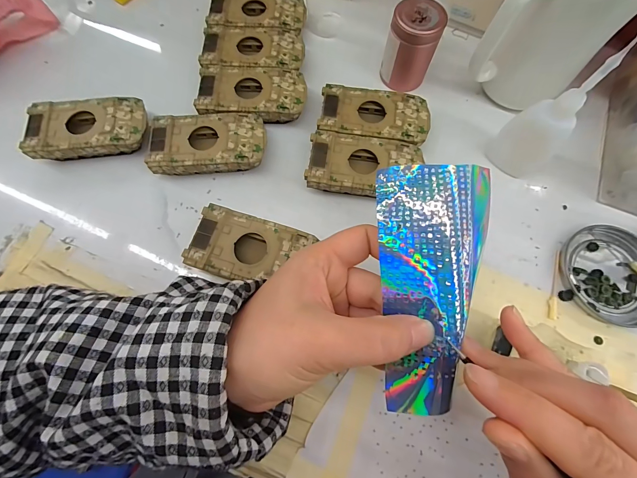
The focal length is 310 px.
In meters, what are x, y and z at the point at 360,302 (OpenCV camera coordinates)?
(0.024, 0.036, 0.177)

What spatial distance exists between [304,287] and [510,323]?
0.349 feet

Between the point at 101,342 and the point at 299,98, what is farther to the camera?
the point at 299,98

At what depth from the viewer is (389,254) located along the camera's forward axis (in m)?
0.16

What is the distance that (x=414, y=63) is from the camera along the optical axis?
278mm

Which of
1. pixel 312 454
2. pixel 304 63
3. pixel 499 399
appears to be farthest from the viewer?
pixel 304 63

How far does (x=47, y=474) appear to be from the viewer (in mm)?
243

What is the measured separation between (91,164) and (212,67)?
0.471 feet

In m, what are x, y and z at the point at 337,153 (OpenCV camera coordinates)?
(0.016, -0.072, 0.256)

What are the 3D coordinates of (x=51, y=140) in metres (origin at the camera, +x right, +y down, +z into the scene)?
(-0.222, -0.083, 0.254)

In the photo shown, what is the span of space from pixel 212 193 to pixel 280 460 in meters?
0.21

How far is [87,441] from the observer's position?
141 mm

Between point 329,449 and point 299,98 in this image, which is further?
point 299,98

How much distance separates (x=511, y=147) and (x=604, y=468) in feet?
0.74

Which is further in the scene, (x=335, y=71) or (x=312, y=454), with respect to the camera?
(x=335, y=71)

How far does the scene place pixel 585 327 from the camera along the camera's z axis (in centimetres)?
24.2

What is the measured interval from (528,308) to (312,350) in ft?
0.66

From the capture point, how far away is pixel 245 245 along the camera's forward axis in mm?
235

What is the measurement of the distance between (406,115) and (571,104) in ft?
0.38

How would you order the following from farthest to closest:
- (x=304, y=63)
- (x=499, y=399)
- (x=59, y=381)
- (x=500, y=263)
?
(x=304, y=63) > (x=500, y=263) > (x=59, y=381) > (x=499, y=399)

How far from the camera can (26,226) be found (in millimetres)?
259

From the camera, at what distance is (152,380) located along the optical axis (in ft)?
0.44

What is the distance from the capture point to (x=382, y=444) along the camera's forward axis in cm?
21.7
